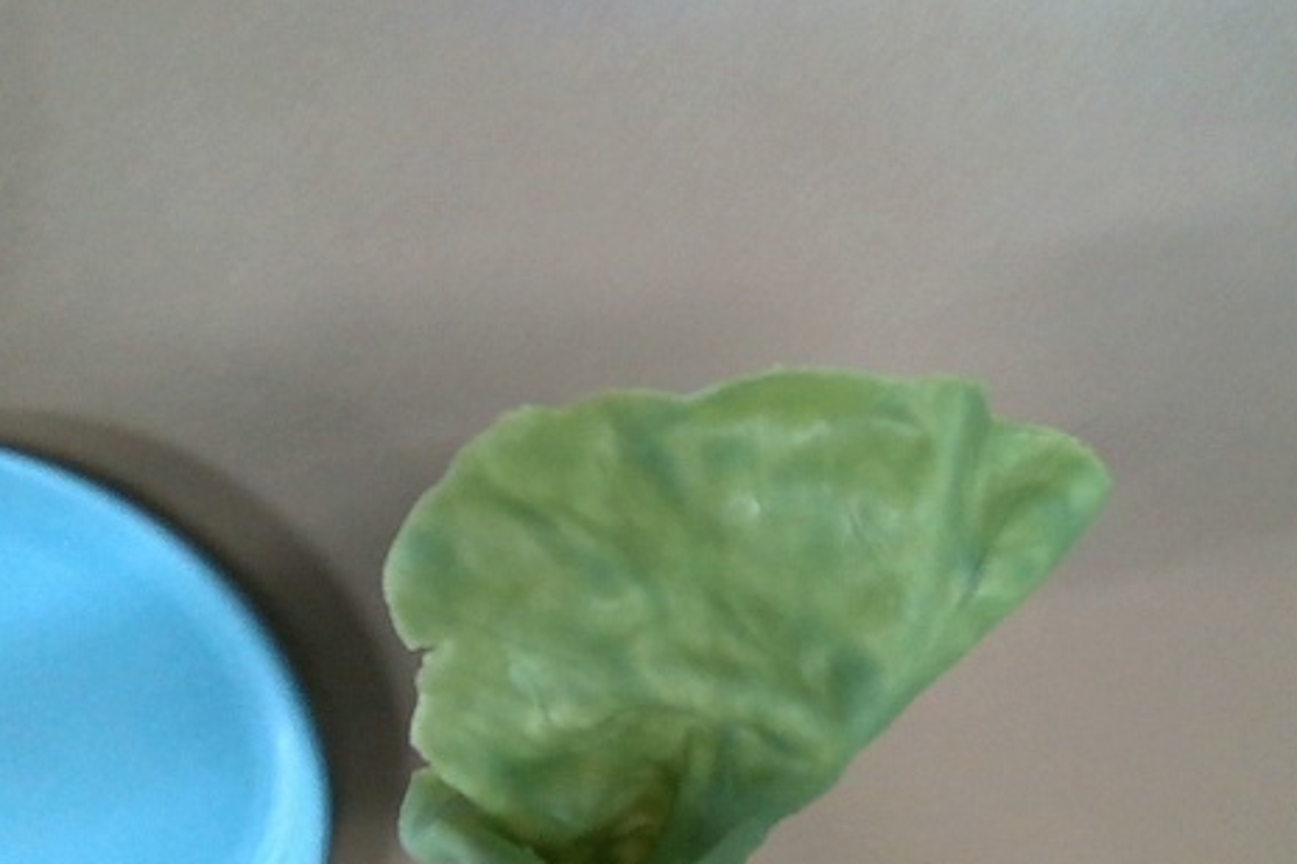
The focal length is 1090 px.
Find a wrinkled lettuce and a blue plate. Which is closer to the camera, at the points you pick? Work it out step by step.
Wrinkled lettuce: pixel (669, 602), depth ≈ 12.0 cm
Blue plate: pixel (65, 820), depth ≈ 32.9 cm
Compare the depths: 12.0 < 32.9
Closer to the camera: wrinkled lettuce
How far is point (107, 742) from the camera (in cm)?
31.7
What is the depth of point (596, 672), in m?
0.121
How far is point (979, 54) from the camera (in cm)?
24.8
